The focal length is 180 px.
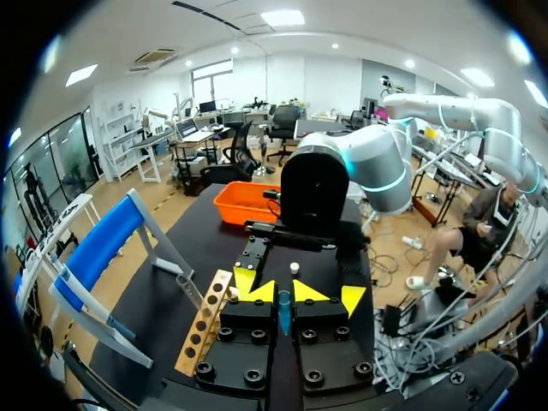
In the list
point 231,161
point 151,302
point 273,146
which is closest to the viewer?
point 151,302

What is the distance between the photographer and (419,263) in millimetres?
1334

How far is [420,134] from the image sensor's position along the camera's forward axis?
367.5cm

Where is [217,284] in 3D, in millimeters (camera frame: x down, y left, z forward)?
(148, 138, 348)

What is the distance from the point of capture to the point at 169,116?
1.996 meters

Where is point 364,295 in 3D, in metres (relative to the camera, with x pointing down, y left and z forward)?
(0.209, -0.208, 0.403)

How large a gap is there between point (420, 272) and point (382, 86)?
496.7 cm

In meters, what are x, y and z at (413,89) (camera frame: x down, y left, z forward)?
(-3.666, -3.819, 3.305)

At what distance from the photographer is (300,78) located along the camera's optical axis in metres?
3.901

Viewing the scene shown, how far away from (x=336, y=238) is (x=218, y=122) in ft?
18.687

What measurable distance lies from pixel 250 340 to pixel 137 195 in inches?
15.27

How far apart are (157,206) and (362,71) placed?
5607 mm

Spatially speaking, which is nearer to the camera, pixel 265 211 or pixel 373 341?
pixel 373 341

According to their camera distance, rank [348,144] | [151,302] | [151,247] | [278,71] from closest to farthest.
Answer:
[348,144] → [151,302] → [151,247] → [278,71]

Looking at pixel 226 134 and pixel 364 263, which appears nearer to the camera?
pixel 364 263

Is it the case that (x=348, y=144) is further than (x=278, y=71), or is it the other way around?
(x=278, y=71)

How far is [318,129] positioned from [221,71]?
4.806 metres

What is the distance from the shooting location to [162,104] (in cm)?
370.3

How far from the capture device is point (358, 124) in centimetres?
404.8

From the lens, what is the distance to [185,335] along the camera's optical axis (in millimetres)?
306

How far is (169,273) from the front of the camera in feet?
1.443

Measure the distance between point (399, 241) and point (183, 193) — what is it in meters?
2.749

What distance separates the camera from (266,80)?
4.112m
